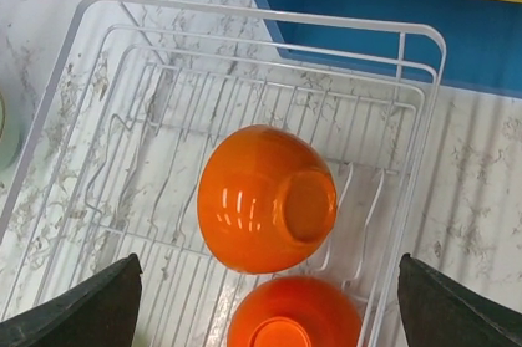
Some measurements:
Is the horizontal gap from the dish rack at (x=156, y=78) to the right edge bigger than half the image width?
yes
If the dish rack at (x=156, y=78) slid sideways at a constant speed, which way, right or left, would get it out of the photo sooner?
left
